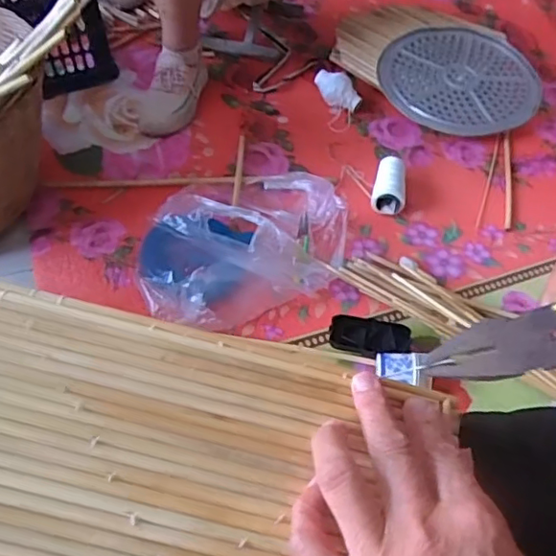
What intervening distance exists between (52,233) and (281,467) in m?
0.701

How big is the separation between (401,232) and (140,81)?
0.599 meters

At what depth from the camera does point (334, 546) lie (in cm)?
24.6

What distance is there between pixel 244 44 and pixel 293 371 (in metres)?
1.027

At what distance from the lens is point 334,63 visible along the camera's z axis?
3.887 feet

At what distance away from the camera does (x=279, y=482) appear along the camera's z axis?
0.285 m

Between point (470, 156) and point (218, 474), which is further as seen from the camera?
point (470, 156)

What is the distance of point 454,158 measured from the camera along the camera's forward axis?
1.055 metres

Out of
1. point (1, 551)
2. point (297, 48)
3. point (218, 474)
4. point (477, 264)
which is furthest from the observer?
point (297, 48)

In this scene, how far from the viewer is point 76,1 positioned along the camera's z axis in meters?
0.694

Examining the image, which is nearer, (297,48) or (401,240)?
(401,240)

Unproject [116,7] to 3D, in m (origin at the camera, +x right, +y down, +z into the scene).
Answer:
(-0.360, -0.603, 1.269)

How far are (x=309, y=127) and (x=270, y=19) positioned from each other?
349 millimetres

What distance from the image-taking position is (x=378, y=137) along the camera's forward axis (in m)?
1.069

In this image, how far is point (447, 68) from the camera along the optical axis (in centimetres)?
115.0

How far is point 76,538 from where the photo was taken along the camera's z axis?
0.834 feet

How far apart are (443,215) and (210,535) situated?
78.8 cm

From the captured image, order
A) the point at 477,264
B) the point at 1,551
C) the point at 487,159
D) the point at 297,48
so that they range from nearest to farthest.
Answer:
the point at 1,551
the point at 477,264
the point at 487,159
the point at 297,48

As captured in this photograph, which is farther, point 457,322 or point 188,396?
point 457,322

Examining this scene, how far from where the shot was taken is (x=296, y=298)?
82.3cm

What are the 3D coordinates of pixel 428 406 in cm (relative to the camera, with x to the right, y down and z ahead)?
(8.2, 7.0, 31.0)

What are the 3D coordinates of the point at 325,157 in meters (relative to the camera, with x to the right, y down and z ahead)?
(0.085, -0.215, 1.021)

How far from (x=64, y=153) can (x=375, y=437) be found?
0.873 m
